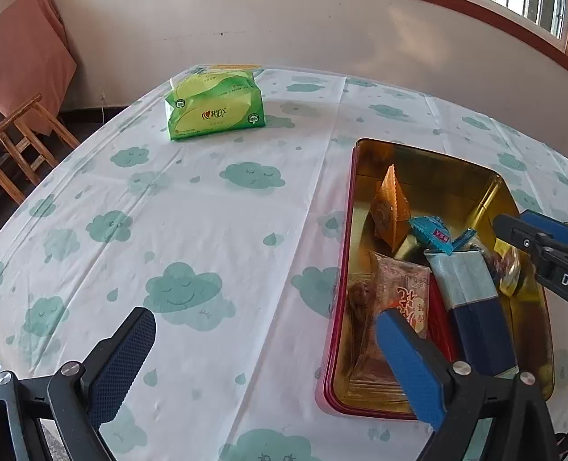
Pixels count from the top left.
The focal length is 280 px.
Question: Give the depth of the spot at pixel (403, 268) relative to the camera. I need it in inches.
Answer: 7 inches

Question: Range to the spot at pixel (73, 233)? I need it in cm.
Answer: 24 centimeters

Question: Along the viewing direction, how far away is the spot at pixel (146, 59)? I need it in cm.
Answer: 123 centimeters

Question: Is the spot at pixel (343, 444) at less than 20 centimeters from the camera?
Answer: yes

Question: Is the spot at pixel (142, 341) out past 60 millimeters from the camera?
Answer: yes

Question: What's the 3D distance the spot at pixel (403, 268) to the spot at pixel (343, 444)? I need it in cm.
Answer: 12 centimeters

